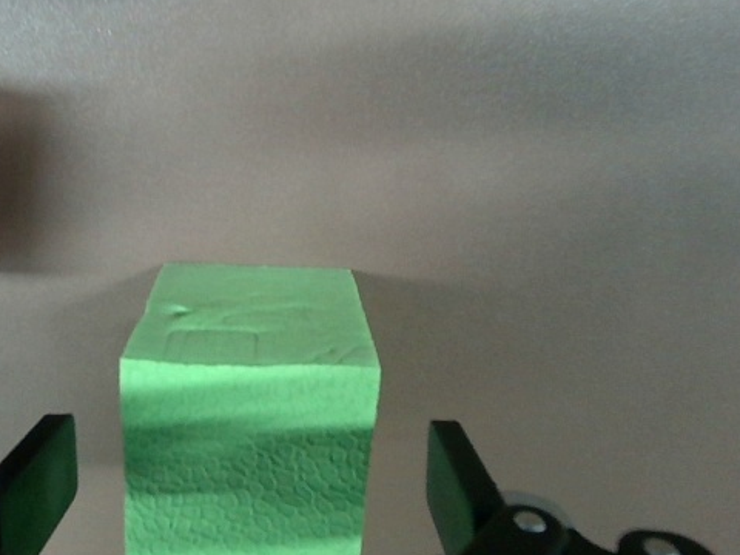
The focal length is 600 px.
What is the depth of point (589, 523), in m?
0.221
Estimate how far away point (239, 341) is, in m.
0.149
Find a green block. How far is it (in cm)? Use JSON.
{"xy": [252, 372], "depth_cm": 13.8}
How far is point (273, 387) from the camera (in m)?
0.139
